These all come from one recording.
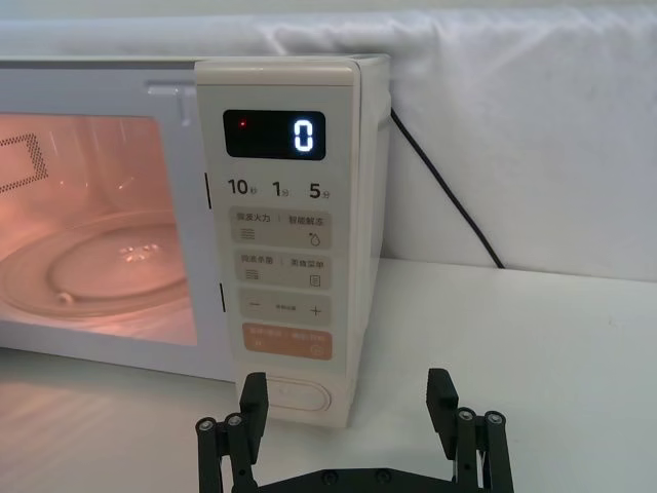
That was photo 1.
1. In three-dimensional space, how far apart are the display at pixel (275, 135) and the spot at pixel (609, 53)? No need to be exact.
38 centimeters
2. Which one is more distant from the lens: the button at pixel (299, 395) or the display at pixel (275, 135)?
the button
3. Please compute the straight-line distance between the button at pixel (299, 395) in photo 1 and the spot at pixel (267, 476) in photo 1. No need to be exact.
6 centimeters
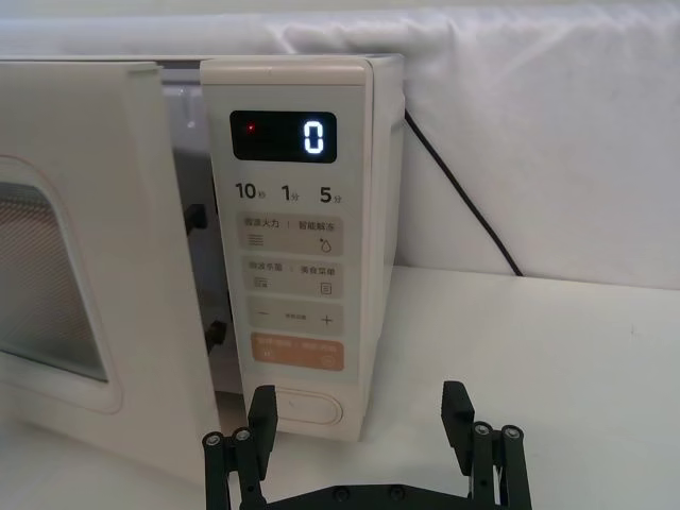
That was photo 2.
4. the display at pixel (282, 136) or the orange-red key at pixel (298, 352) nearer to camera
the display
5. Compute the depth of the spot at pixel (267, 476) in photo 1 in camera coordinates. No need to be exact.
27 centimeters
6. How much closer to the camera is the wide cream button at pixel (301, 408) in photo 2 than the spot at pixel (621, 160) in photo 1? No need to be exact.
15 centimeters
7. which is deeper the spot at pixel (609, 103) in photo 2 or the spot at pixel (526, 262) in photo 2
the spot at pixel (526, 262) in photo 2
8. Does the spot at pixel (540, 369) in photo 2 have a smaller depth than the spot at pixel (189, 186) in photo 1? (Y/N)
N
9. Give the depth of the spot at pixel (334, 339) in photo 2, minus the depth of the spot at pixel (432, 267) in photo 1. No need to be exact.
-28 centimeters
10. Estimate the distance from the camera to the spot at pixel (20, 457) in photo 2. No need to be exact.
29 centimeters
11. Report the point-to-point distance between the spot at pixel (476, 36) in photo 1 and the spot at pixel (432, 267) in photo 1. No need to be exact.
27 centimeters
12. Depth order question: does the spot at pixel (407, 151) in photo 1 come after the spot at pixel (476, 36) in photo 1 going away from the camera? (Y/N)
Y
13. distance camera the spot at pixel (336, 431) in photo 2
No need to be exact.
29 centimeters
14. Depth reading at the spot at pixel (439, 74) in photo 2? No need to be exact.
44 centimeters
